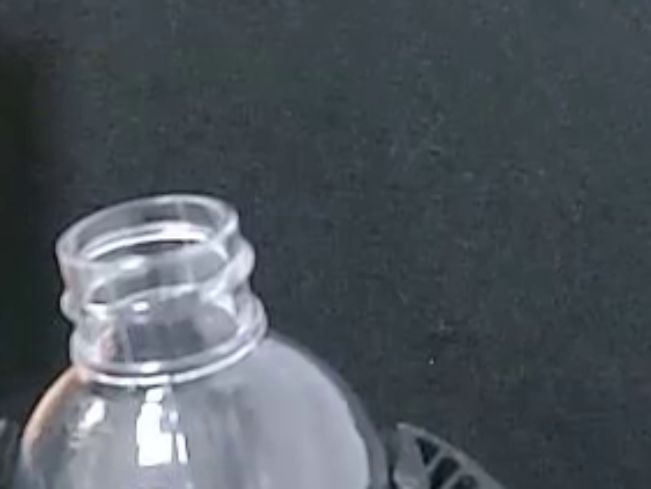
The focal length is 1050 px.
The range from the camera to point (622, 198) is 12.3 in.
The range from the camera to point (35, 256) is 10.9 in.
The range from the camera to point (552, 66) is 13.3 in.
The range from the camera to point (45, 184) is 11.4 in.
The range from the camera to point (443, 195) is 12.0 in.
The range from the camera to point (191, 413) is 4.7 in.
